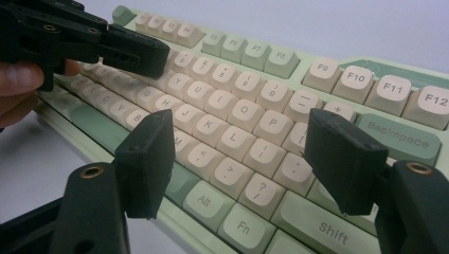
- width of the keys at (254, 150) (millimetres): 17
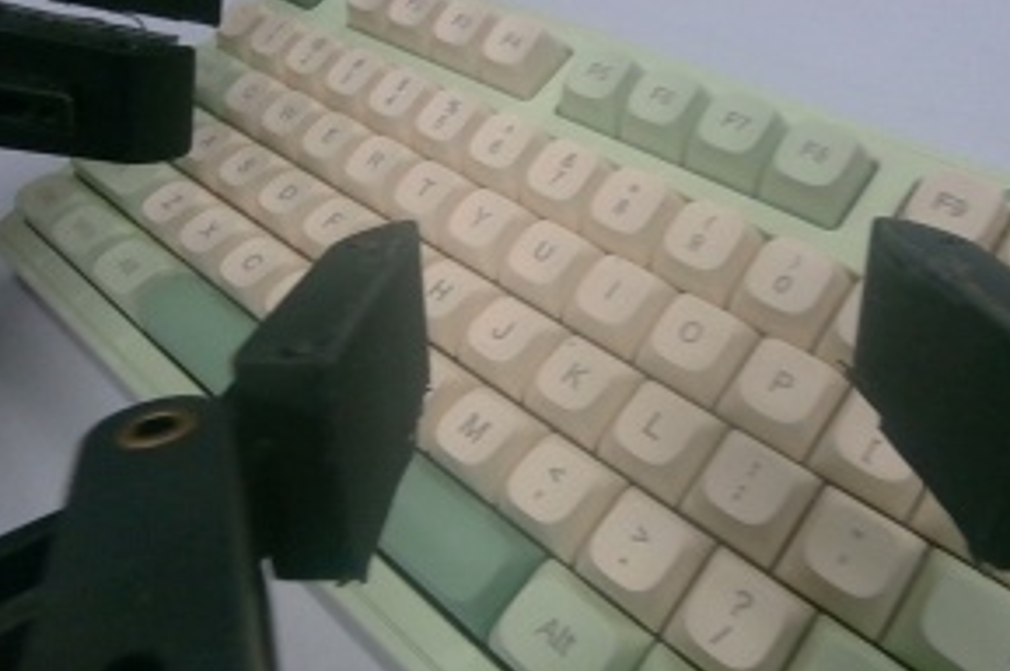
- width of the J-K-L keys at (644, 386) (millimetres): 17
